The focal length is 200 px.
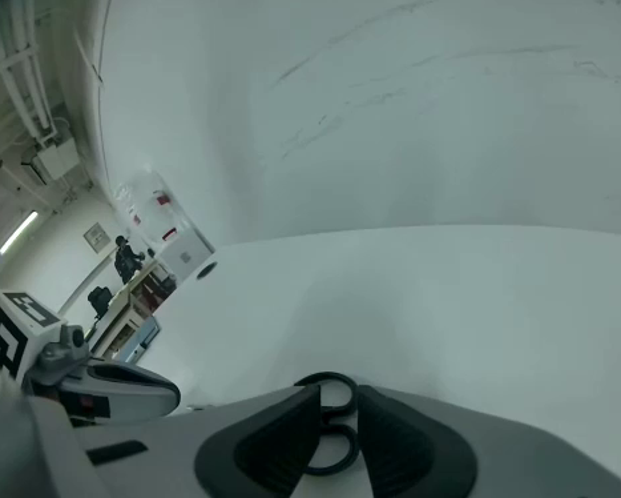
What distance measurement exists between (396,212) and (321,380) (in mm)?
420

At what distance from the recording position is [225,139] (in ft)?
2.085

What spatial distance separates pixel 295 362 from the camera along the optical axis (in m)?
0.152

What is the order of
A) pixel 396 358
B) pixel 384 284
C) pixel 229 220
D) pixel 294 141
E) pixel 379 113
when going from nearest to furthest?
pixel 396 358 < pixel 384 284 < pixel 379 113 < pixel 294 141 < pixel 229 220

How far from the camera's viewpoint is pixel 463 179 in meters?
0.317

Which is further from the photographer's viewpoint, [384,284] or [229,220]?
[229,220]

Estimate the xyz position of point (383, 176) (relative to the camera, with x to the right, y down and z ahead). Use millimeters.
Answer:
(155, -162, 419)

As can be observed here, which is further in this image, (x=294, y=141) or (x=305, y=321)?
(x=294, y=141)

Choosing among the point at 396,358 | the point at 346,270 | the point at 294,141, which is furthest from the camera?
the point at 294,141

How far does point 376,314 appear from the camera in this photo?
0.508 ft

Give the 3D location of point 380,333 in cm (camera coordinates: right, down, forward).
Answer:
(5.4, 6.4, 13.9)

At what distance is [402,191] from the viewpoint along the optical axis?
1.348 feet

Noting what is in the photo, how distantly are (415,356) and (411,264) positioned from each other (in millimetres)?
100

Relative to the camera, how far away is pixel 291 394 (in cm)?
8.4

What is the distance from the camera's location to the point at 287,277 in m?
0.276

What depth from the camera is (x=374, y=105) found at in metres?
0.346

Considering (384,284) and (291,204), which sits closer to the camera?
(384,284)

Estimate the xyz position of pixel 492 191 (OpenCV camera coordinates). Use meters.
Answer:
(0.332, -0.124, 0.289)

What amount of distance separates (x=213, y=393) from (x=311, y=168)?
511mm

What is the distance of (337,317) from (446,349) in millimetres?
97

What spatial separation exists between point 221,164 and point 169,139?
411mm

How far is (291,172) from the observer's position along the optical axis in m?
0.568

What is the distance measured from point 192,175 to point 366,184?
2.820 ft
